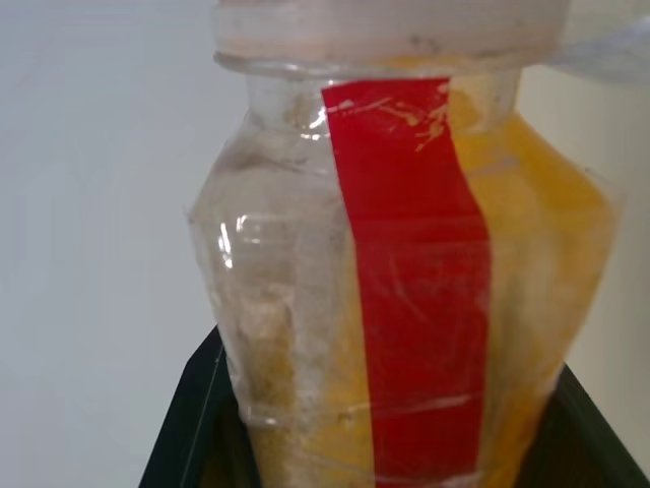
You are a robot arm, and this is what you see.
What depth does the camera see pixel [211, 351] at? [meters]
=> 0.070 m
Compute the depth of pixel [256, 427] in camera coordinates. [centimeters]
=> 6.4 cm
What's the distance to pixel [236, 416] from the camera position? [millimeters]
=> 64 mm
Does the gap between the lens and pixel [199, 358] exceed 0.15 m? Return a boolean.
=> False
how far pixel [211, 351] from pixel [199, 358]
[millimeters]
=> 3 mm
